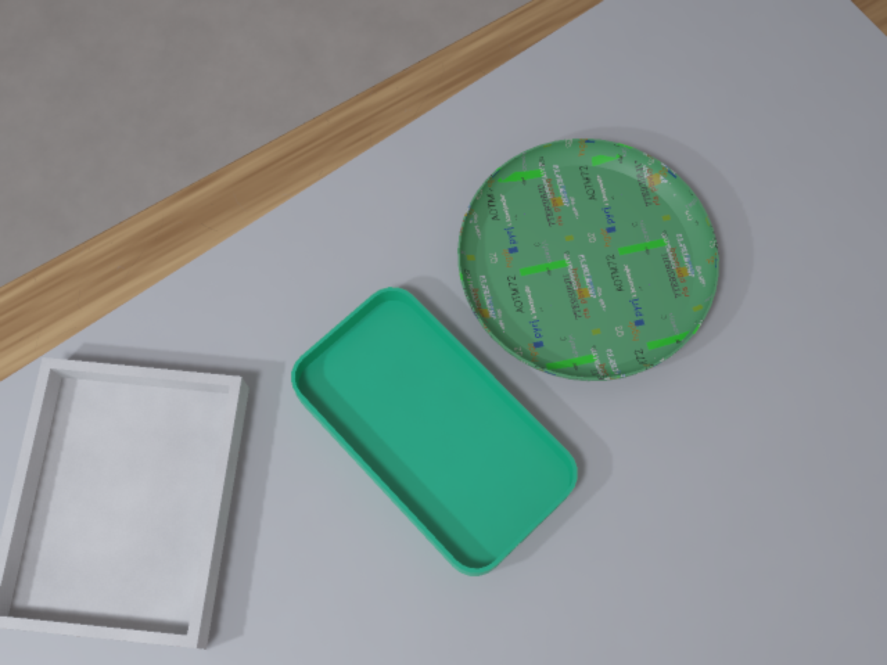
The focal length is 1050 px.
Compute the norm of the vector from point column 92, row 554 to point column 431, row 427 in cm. 18.4 cm
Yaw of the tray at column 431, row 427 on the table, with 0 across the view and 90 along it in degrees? 47°
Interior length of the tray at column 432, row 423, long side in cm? 14.4 cm
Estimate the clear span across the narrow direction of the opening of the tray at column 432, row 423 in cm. 7.7 cm
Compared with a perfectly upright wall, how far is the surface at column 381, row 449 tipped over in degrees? 90°
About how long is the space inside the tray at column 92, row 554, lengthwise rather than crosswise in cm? 12.5 cm
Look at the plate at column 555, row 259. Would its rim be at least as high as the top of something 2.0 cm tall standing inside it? nope
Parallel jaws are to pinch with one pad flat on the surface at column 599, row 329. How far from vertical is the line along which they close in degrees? 0°
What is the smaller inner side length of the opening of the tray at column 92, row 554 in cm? 9.4 cm
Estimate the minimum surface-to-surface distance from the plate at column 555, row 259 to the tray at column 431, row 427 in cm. 1.5 cm
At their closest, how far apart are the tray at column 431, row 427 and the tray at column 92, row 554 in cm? 2.5 cm
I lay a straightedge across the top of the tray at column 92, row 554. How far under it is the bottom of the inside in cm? 1.8 cm
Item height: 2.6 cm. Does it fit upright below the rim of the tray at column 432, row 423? nope
